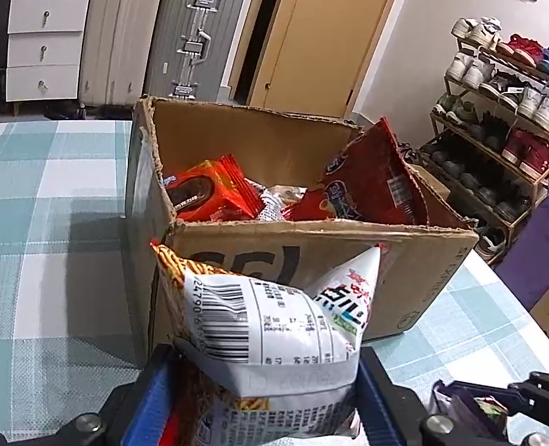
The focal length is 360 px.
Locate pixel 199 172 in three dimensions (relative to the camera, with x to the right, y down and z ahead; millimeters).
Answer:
(-46, -31, 220)

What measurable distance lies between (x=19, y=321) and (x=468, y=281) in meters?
0.418

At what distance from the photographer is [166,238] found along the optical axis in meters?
0.128

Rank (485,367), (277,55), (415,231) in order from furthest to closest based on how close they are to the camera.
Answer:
(277,55)
(485,367)
(415,231)

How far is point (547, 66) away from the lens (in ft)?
3.721

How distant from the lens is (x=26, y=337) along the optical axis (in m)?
0.166

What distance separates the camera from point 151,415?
0.080 metres

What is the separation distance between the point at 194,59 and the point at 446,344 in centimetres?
158.6

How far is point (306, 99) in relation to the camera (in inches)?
95.54

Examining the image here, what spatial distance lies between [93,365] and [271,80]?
2207 millimetres

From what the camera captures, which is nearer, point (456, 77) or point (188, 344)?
point (188, 344)

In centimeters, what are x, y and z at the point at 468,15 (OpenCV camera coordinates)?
(125.0, -138.0, 182.4)

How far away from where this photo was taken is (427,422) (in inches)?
2.85

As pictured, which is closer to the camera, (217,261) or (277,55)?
(217,261)

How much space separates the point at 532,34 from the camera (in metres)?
1.447

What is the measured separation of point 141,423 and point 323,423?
5.6 cm

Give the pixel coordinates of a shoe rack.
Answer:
[505, 114]

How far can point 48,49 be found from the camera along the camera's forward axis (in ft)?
4.010

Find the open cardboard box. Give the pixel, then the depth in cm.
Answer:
[316, 249], 15.5 cm
